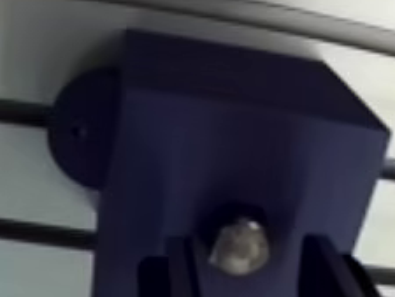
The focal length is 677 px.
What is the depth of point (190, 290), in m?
0.15
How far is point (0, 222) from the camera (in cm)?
27.3
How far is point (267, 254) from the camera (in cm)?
18.4
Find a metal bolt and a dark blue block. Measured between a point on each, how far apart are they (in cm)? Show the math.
Metal bolt: pixel (237, 243), depth ≈ 18.1 cm
Dark blue block: pixel (241, 143), depth ≈ 17.8 cm
Difference across the image ≈ 2.7 cm
Depth difference = 18.1 − 17.8 = 0.3 cm
Straight-line distance = √(difference across the image² + depth difference²) = √(2.7² + 0.3²) = 2.7 cm
